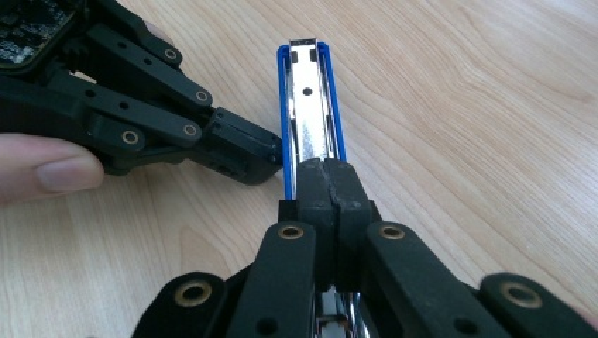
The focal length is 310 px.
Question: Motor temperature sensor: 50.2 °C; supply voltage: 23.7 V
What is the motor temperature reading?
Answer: 50.2 °C

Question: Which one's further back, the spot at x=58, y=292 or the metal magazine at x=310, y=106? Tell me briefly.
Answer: the spot at x=58, y=292

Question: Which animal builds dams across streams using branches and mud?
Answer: Beavers build dams across streams using branches and mud.

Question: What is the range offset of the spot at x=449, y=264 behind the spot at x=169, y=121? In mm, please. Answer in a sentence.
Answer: The gap is 22 mm.

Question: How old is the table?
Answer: The photo can't show that.

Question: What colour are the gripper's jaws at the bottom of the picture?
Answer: The gripper's jaws are black.

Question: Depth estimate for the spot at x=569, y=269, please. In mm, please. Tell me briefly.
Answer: Somewhere near 130 mm.

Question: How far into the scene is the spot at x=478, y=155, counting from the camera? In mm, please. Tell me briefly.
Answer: Approximately 158 mm.

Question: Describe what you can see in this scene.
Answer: Black gripper jaws in the foreground are closed over a long, narrow item with shiny metal and coloured edges. A second black gripper reaches in from the left, with part of a person's hand beside it. Everything is above a surface with a wood-grain pattern.

